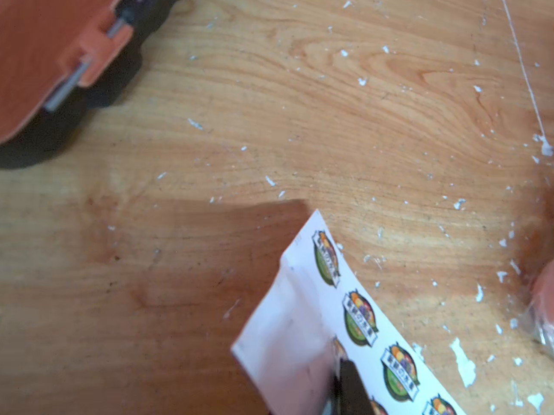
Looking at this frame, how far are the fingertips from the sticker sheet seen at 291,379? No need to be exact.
roughly 3 cm
